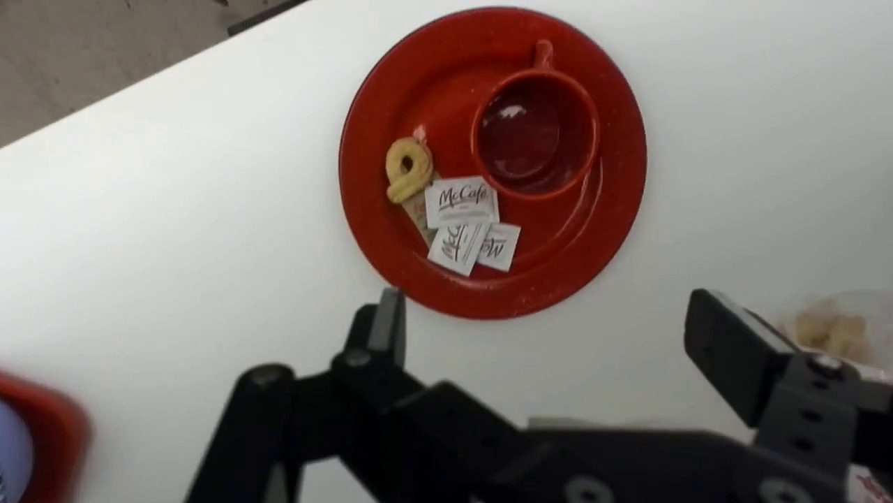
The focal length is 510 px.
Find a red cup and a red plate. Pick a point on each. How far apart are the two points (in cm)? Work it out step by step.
Red cup: pixel (534, 137), depth ≈ 44.2 cm
Red plate: pixel (600, 231), depth ≈ 46.3 cm
Difference across the image ≈ 10.2 cm
Depth difference = 46.3 - 44.2 = 2.1 cm
Total distance = √(difference across the image² + depth difference²) = √(10.2² + 2.1²) = 10.4 cm
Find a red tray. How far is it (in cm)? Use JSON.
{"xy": [60, 418], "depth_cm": 51.3}
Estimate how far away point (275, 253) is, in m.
0.48
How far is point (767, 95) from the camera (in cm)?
44.1
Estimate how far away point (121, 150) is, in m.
0.45
